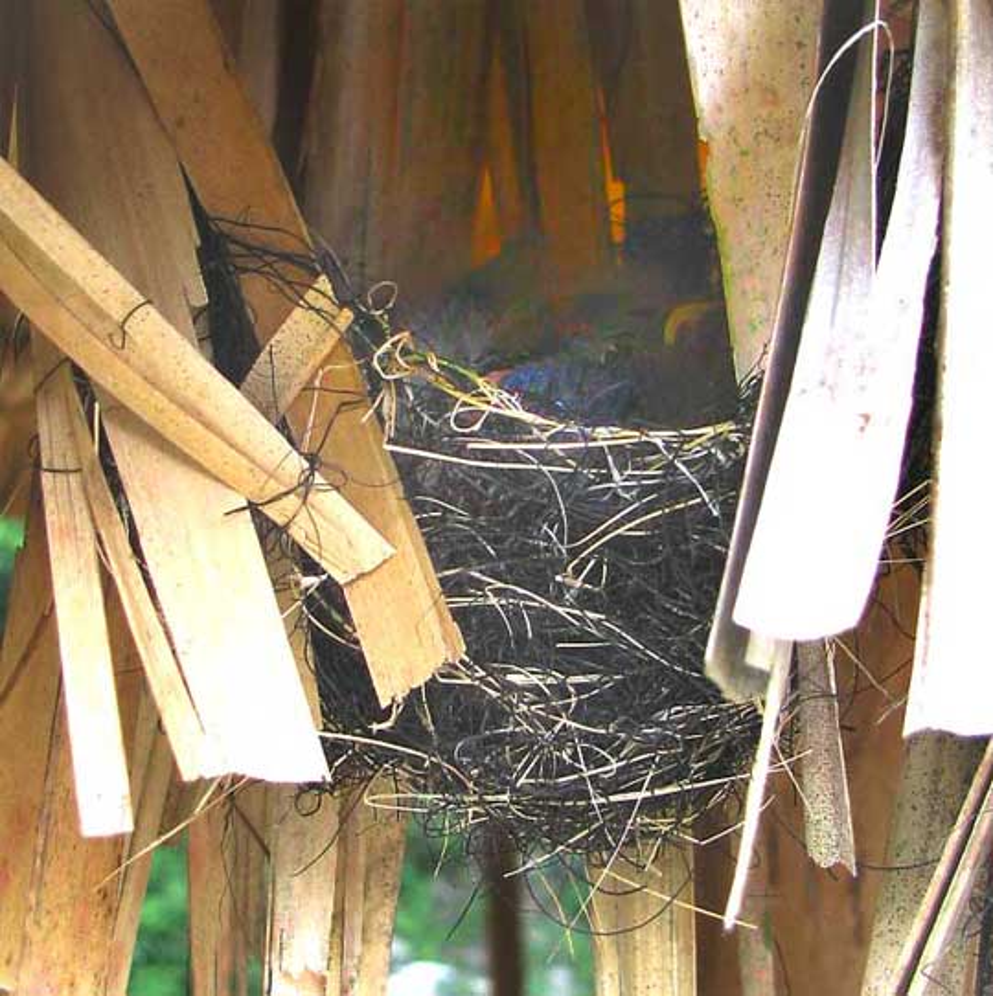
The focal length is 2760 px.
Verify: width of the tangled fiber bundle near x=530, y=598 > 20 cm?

No

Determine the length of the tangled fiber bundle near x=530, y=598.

Estimated 16.0 cm.

